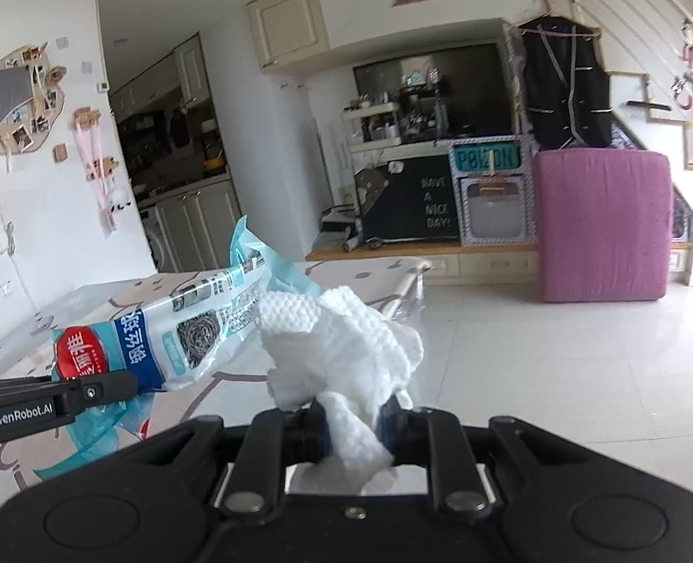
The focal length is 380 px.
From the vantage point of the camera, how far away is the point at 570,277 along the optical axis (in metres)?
1.628

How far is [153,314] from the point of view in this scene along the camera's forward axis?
20.1cm

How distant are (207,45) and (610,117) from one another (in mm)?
2432

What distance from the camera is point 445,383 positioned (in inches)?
55.93

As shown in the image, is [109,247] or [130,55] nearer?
[109,247]

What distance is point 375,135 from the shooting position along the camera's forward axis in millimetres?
2107

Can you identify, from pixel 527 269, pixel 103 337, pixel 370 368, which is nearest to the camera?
pixel 370 368

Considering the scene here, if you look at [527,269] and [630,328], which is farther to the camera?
[527,269]

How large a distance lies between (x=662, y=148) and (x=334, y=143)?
6.847 feet

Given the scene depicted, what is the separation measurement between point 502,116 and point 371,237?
1.137 meters

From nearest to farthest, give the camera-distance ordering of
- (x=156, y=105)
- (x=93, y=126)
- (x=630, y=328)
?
(x=93, y=126) < (x=630, y=328) < (x=156, y=105)

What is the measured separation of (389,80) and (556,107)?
111.8 centimetres

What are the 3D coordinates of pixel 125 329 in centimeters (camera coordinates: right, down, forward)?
(-12.8, 2.6, 19.0)

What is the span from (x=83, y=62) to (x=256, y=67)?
1166 millimetres

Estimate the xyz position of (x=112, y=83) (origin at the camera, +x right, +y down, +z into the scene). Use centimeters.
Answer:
(-198.2, -169.0, 239.9)

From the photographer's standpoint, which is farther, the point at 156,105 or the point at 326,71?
the point at 156,105

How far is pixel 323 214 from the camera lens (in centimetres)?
266.0

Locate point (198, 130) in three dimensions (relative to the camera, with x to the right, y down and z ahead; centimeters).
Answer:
(-111.1, -113.4, 250.8)

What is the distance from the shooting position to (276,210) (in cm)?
241.9

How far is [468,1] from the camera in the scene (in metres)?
1.419

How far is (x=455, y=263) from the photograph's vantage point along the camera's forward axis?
2.103m

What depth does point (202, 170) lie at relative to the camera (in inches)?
105.58

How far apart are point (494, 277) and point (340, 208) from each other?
1.174 m
